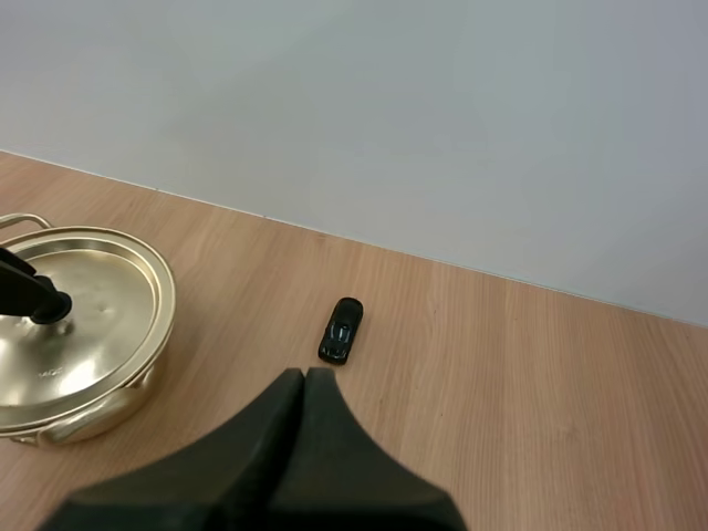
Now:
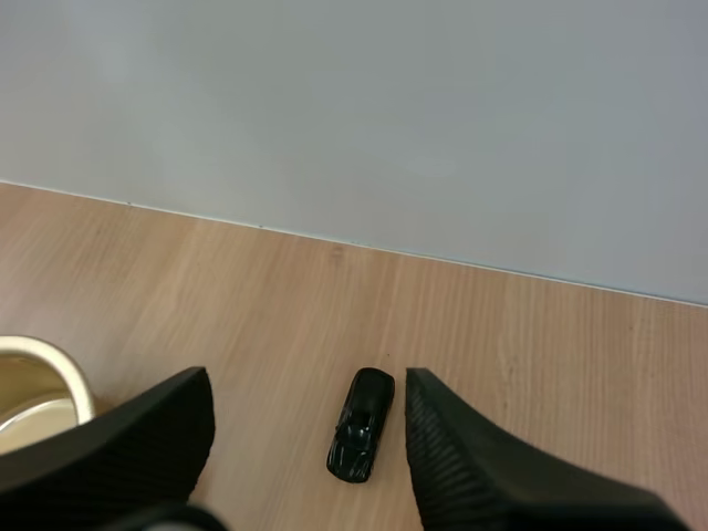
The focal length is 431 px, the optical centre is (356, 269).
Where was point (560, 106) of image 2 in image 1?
[470, 144]
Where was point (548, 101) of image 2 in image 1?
[465, 141]
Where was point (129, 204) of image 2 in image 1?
[157, 190]
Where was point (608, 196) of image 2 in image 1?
[492, 202]
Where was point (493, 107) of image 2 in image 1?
[438, 141]
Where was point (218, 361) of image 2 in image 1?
[234, 293]
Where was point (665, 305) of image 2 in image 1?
[523, 285]
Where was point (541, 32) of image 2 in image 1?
[464, 106]
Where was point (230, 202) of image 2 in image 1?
[249, 194]
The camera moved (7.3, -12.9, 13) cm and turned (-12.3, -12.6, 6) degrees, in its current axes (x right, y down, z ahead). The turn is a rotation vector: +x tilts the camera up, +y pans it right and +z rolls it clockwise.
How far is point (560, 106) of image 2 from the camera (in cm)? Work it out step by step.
In image 1: (470, 144)
Lens distortion: small
With the camera's turn undone = (470, 144) rotated by (12.3, 12.6, -6) degrees = (575, -2)
Shift in y = -2 − 106 = -108 px
Pixels from centre = -2 − 269 = -271 px
Depth = (focal length × move down − pixels from centre × move ahead) / shift = (431 × (-12.9) − (-271) × 13) / (-108) = (-5559.9 − (-3523)) / (-108) = -2036.9 / (-108) = 18.9 cm
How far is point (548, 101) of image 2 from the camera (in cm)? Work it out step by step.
In image 1: (465, 141)
Lens distortion: small
With the camera's turn undone = (465, 141) rotated by (12.3, 12.6, -6) degrees = (569, -5)
Shift in y = -5 − 101 = -106 px
Pixels from centre = -5 − 269 = -274 px
Depth = (focal length × move down − pixels from centre × move ahead) / shift = (431 × (-12.9) − (-274) × 13) / (-106) = (-5559.9 − (-3562)) / (-106) = -1997.9 / (-106) = 18.8 cm
